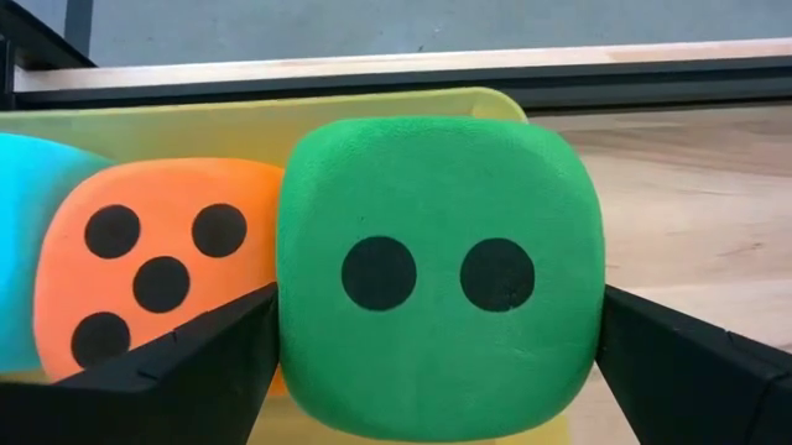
Q: How far away is the orange die at pixel [156, 278] from the hand's fingertips?
(1) 8.0 centimeters
(2) 3.9 centimeters
A: 1
Q: How far does the teal die at pixel [30, 235] sit to either side of the jaws?
(1) right by 12.3 centimeters
(2) left by 12.3 centimeters
A: 2
Q: Tell me whether the green die at pixel [441, 278] is above or below the gripper axis in the wrist view, and how far.
A: up by 1.2 centimeters
Q: How far away along the pointing direction is the teal die at pixel [30, 235] from the gripper fingertips?
(1) 2.8 centimeters
(2) 1.5 centimeters
A: 2
